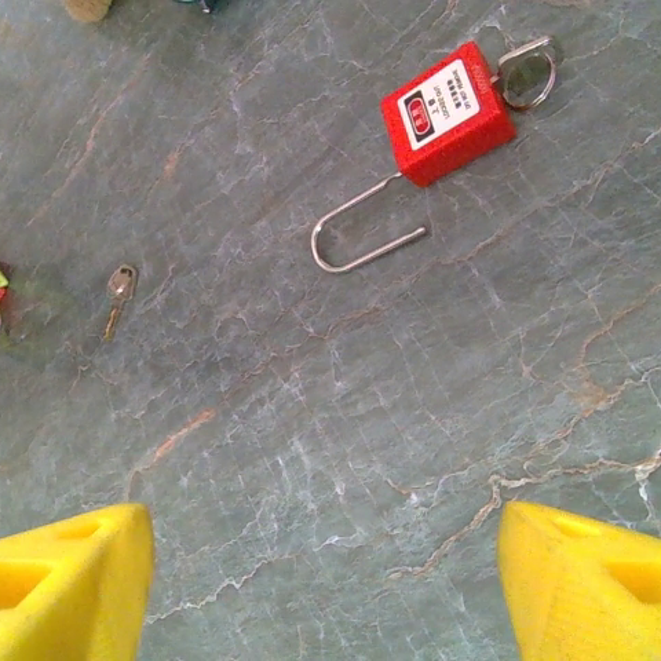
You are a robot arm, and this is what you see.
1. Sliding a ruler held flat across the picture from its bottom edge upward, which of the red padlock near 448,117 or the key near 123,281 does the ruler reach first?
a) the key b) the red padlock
a) the key
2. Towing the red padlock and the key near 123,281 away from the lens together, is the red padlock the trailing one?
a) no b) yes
b) yes
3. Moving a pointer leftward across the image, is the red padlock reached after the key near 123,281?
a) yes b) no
b) no
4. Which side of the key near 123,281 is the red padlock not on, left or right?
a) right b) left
b) left
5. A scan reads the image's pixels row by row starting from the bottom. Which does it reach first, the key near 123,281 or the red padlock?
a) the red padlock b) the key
b) the key
